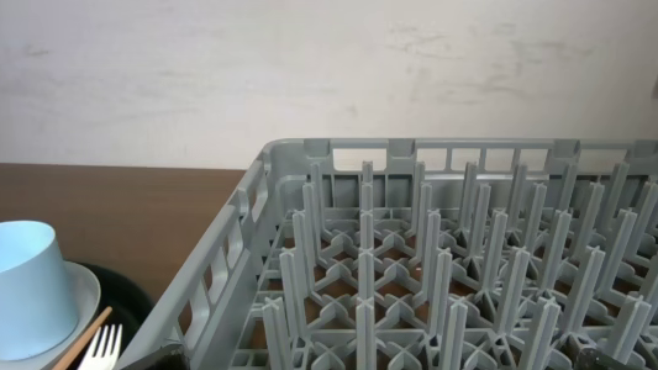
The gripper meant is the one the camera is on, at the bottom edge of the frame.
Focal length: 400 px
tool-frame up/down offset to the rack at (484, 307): 5.5 inches down
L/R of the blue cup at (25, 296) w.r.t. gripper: left
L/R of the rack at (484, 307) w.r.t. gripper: right
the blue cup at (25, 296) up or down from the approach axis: down
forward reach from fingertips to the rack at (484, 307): 8.3 inches
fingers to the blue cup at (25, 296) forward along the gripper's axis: 5.6 inches
